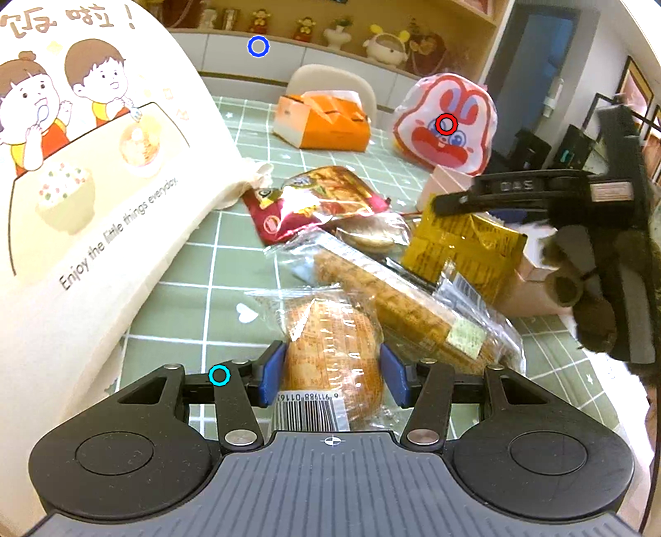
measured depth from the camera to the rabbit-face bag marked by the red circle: 21 inches.
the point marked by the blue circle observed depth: 39 inches.
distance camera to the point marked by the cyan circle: 3 inches.
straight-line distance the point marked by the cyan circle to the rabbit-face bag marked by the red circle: 24 inches.
